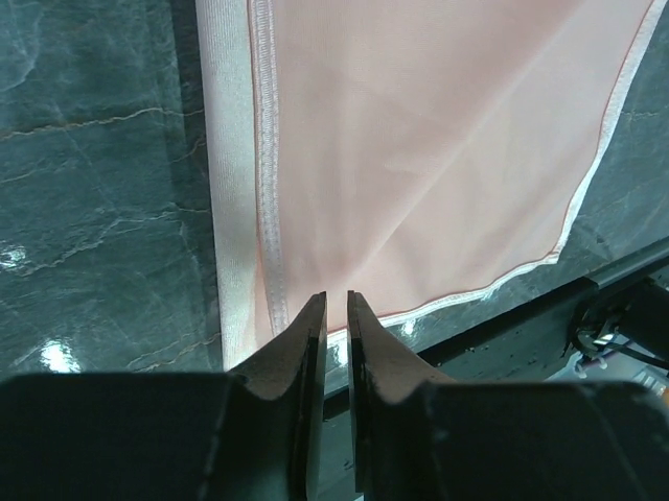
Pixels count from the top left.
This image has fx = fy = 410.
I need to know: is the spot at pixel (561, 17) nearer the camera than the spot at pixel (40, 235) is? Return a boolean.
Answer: False
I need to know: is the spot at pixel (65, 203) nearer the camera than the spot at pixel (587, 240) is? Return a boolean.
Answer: True
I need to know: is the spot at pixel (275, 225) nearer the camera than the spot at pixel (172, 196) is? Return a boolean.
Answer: False
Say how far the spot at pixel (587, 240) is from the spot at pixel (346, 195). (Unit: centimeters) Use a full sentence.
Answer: The distance of the spot at pixel (587, 240) from the spot at pixel (346, 195) is about 24.7 cm.
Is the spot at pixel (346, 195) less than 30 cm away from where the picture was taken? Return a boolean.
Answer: True
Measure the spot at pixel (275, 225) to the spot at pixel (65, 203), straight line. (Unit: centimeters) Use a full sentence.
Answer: The spot at pixel (275, 225) and the spot at pixel (65, 203) sit about 6.7 cm from each other.
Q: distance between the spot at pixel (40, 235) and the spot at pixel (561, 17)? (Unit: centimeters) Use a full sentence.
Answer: Between the spot at pixel (40, 235) and the spot at pixel (561, 17), the distance is 22.0 cm.
